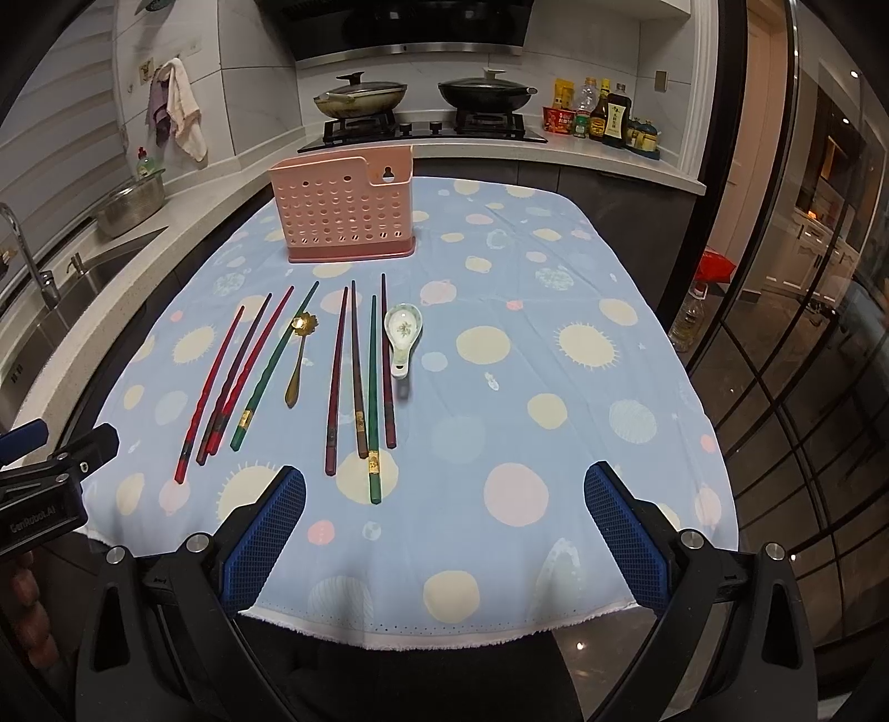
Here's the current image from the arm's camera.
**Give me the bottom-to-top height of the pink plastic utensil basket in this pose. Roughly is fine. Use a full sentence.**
As it sits, the pink plastic utensil basket is 14 centimetres tall.

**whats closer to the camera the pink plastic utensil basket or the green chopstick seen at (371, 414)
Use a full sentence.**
Looking at the pink plastic utensil basket and the green chopstick seen at (371, 414), what sits nearer the lens is the green chopstick.

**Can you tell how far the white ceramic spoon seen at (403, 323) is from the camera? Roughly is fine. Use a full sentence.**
The distance between the lens and the white ceramic spoon seen at (403, 323) is 34 centimetres.

